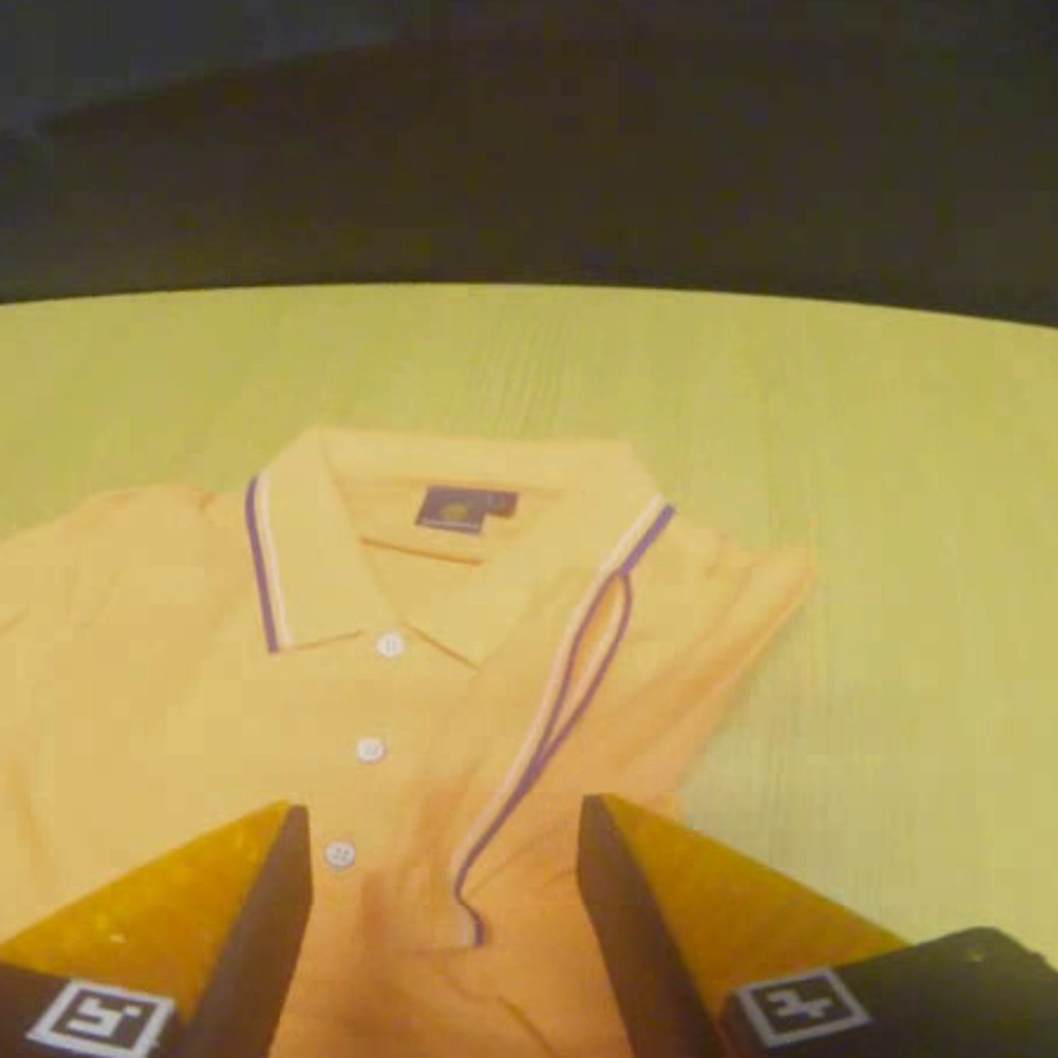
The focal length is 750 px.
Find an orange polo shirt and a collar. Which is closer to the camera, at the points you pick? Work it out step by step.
Orange polo shirt: pixel (424, 640), depth ≈ 27.5 cm
Collar: pixel (581, 476), depth ≈ 33.3 cm
Compare the depths: 27.5 < 33.3
Closer to the camera: orange polo shirt
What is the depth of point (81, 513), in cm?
33.2
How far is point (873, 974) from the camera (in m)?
0.063
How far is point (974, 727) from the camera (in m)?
0.201
